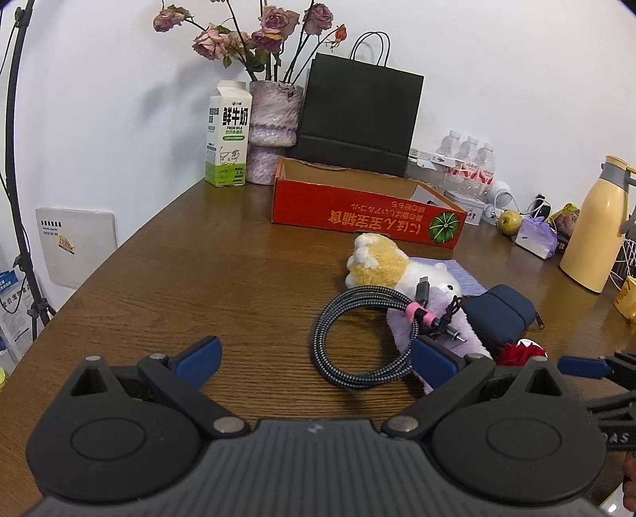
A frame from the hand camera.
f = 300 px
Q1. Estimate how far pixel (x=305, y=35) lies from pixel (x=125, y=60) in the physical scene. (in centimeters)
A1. 53.5 centimeters

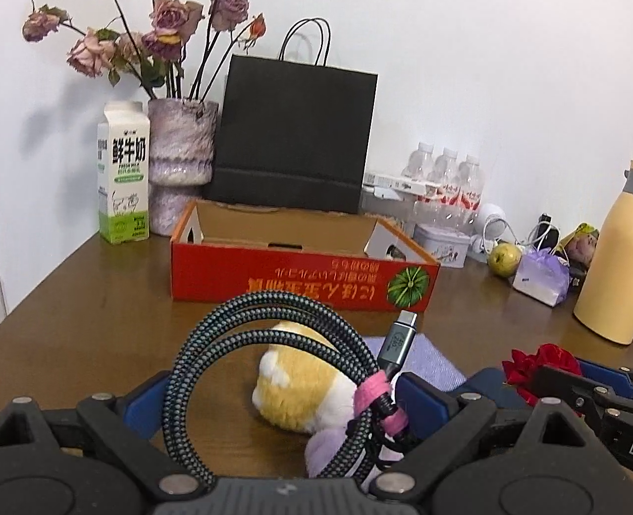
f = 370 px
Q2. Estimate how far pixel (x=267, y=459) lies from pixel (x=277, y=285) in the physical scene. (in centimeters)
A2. 22.1 centimeters

